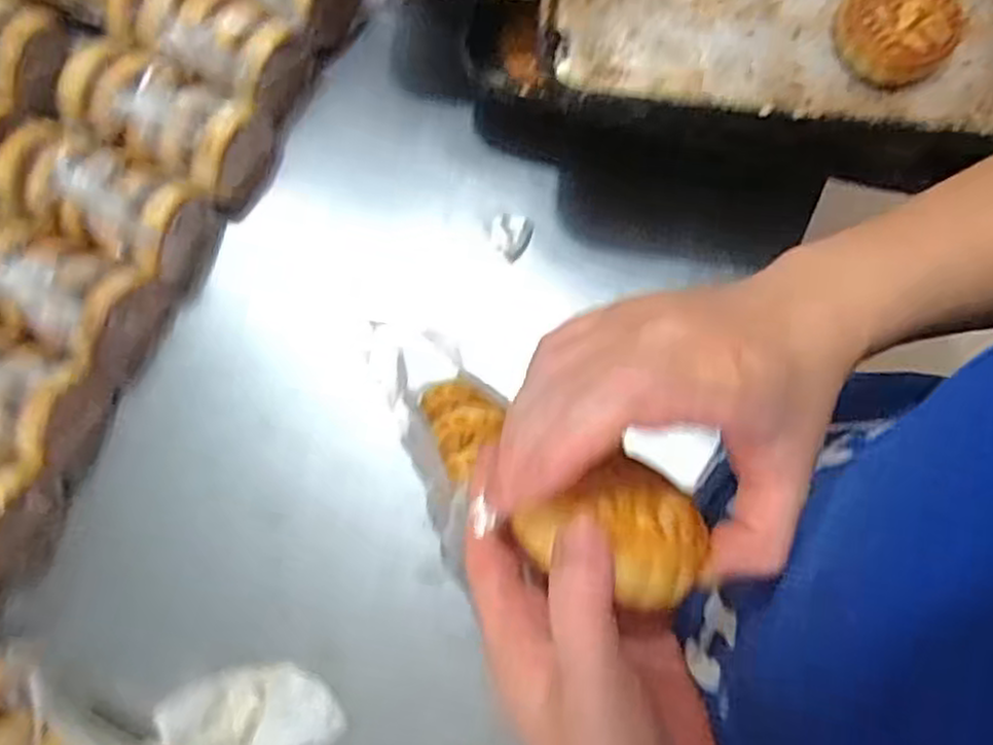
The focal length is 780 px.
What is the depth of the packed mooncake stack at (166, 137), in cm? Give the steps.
Edges: (66, 58), (269, 179)
Actual span ≈ 18.9 cm
Span in pixels = √((269 - 66)² + (179 - 58)²) = 236 px
Distance from the camera = focal length · actual span / span in pixels = 780 · 18.9 / 236 = 62.5 cm
